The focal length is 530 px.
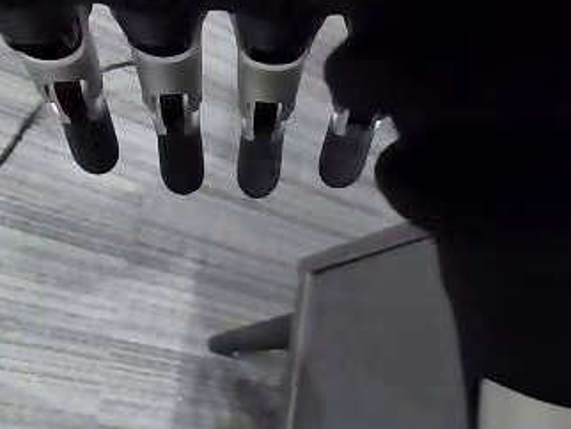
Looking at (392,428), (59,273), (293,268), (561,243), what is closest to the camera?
(561,243)

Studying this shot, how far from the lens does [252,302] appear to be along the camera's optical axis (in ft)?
2.270

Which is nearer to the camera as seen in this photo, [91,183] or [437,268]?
[437,268]

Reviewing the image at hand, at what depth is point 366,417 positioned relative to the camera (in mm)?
361

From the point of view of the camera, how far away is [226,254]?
2.251 ft

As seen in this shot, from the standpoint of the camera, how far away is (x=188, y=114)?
164 mm

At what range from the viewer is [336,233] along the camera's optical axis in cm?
77.8

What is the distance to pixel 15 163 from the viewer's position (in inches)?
23.03

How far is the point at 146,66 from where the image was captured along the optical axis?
0.148 m

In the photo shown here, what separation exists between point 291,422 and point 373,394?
8.6cm

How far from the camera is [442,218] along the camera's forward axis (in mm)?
62

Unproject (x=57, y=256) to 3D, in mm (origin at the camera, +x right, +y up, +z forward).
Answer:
(-253, -46, 585)

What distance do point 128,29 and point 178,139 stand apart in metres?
0.044

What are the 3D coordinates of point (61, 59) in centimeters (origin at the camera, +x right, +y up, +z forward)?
(-5.1, 3.5, 12.4)

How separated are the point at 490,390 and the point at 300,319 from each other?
1.173 feet

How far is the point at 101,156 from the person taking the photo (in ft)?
0.558

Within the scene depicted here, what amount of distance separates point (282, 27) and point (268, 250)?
620mm

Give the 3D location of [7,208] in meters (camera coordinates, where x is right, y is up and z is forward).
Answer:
(-0.298, 0.006, 0.572)

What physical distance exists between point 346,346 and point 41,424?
0.357 m

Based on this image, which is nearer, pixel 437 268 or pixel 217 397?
pixel 437 268

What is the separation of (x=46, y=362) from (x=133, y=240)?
0.165 meters

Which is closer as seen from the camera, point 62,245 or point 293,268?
point 62,245

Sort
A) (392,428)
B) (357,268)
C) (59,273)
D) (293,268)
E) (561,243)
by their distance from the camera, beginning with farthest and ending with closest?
(293,268)
(59,273)
(357,268)
(392,428)
(561,243)
